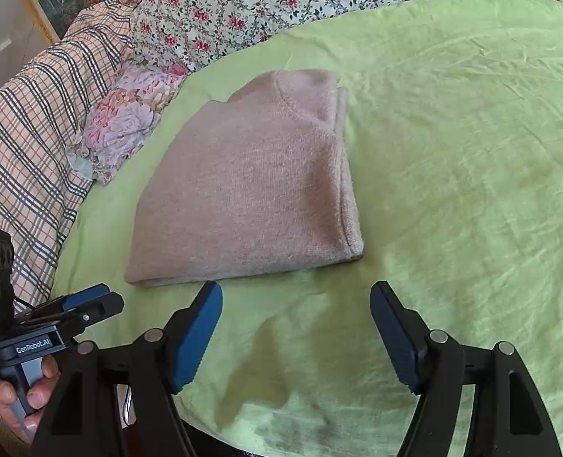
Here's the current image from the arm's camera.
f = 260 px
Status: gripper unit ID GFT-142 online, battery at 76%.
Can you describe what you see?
A folded pinkish-brown cloth lies on a light green sheet, with patterned fabrics along the far edge and left side. Dark gripper fingers with blue parts reach in from the bottom, and a hand is visible near a black device at the lower left.
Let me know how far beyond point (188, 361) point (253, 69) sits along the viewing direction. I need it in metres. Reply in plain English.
Depth difference is 0.403 meters.
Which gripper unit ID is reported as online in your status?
The gripper unit ID reported as online is GFT-142.
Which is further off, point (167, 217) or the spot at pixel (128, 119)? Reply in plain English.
The spot at pixel (128, 119) is further.
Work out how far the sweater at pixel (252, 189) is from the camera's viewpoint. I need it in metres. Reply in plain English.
The sweater at pixel (252, 189) sits about 0.192 meters away.
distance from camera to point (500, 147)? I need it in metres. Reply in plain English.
About 0.128 meters.
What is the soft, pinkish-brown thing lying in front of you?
It is a folded piece of fabric, possibly a garment or a blanket.
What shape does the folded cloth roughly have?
Roughly a four-sided shape, narrower at the far end
